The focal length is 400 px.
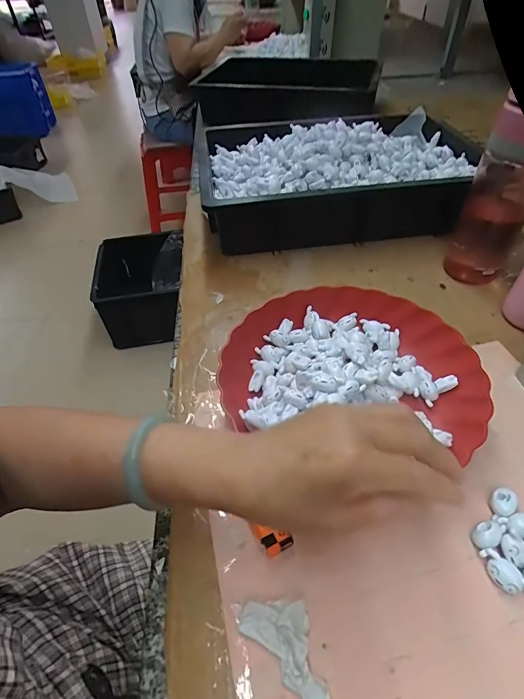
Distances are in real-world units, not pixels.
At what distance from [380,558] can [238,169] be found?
612mm

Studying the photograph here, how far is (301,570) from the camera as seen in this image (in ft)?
0.974

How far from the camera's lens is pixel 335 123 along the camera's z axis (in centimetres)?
69.5

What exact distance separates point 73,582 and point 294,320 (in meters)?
0.342

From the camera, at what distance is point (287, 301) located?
459 mm

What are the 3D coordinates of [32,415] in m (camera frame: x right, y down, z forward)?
(-0.180, 0.052, 0.310)

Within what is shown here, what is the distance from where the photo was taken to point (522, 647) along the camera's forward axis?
26.4 centimetres

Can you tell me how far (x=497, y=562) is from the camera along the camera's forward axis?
28.9 centimetres

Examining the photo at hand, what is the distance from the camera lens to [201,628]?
27.7 cm

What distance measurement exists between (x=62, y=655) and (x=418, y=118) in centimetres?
98.3

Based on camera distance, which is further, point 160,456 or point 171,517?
point 171,517

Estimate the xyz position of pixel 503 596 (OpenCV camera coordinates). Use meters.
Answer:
(0.173, 0.178, 0.285)

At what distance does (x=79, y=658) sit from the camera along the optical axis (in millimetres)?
313

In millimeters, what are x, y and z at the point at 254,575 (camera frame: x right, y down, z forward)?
(-6, 170, 298)

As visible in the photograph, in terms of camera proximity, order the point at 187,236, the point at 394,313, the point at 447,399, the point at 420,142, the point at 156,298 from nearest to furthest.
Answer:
the point at 447,399
the point at 394,313
the point at 187,236
the point at 420,142
the point at 156,298

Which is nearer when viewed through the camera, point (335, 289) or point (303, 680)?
point (303, 680)

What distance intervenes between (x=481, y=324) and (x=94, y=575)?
0.519 metres

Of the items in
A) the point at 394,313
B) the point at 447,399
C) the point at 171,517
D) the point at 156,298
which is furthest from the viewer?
the point at 156,298

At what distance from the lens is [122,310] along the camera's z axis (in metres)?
1.430

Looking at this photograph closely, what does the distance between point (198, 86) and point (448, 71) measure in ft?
3.316

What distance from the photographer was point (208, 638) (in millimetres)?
271
